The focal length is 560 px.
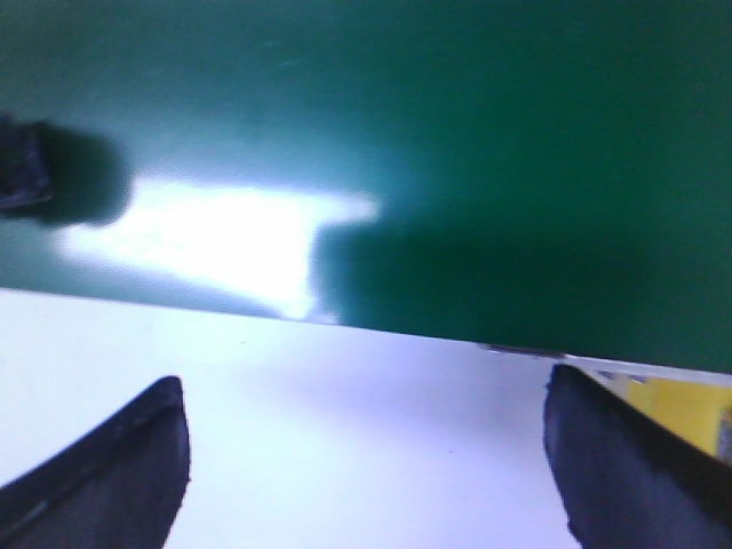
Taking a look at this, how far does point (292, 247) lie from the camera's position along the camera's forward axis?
229 millimetres

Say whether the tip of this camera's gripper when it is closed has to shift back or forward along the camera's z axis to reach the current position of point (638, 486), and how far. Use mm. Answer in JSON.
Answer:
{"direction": "back", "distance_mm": 36}

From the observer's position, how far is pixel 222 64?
226mm

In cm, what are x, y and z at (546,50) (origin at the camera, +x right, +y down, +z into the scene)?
(7.2, -8.3, 22.4)

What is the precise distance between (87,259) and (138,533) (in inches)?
6.49

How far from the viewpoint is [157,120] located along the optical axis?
0.227 meters

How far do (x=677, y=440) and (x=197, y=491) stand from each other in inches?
10.91

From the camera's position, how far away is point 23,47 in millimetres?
226

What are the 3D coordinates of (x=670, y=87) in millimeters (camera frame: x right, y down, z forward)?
(121, -68, 224)

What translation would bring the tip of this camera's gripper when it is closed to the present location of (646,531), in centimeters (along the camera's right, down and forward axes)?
(3.6, 0.6, -3.8)

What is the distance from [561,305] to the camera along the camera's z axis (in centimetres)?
22.8

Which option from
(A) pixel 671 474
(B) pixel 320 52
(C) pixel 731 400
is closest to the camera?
(A) pixel 671 474

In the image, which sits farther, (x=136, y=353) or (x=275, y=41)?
(x=136, y=353)

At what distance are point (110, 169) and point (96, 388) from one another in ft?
0.448

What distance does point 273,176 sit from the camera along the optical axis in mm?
227

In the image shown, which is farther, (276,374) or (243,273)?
(276,374)

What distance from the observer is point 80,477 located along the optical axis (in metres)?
0.077

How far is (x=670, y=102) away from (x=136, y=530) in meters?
0.232

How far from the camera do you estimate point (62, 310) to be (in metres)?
0.302

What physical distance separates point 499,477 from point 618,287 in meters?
0.133

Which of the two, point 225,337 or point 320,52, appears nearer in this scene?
point 320,52

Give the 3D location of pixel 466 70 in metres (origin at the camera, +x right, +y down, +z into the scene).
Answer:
(0.041, -0.076, 0.225)

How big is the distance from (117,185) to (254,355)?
0.117 m

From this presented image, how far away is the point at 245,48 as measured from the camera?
22.5 cm

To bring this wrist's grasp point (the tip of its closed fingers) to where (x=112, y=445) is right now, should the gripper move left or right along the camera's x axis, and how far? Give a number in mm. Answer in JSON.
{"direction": "left", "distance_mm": 41}

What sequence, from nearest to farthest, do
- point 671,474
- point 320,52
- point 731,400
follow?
point 671,474 → point 320,52 → point 731,400

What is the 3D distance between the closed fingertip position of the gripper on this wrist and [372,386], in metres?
0.190
